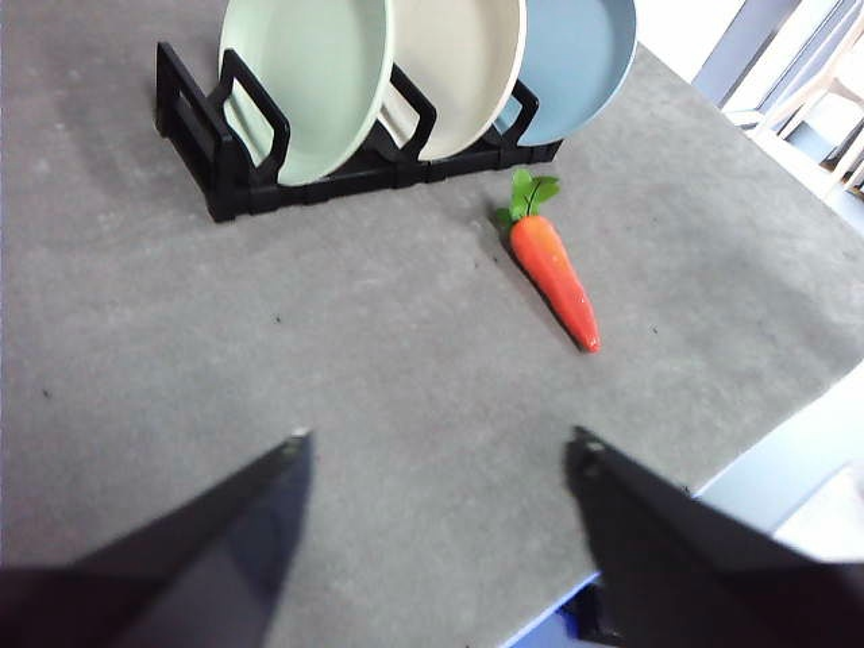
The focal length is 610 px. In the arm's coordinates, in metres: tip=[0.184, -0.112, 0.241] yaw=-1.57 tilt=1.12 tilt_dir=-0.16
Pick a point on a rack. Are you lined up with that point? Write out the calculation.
Rack: at (223, 147)
Where the gripper would land if lowered vertically: below the picture
Offset right in the picture ≈ -0.108 m
Offset up in the picture ≈ 0.315 m
Picture right, in the arm's axes = (cos(yaw), sin(yaw)) = (cos(-1.57), sin(-1.57)) = (0.001, -1.000)
Picture up, in the arm's axes = (-sin(yaw), cos(yaw)) = (1.000, 0.001)
Move = offset right × picture right + offset up × picture up = -0.108 × (0.001, -1.000) + 0.315 × (1.000, 0.001) = (0.315, 0.108) m
Target = tip + move = (0.184, -0.112) + (0.315, 0.108) = (0.499, -0.004) m
Distance to move = √(0.315² + 0.108²) = 0.333 m
Lined up (within 0.02 m)? 0.333 ≥ 0.02, so no
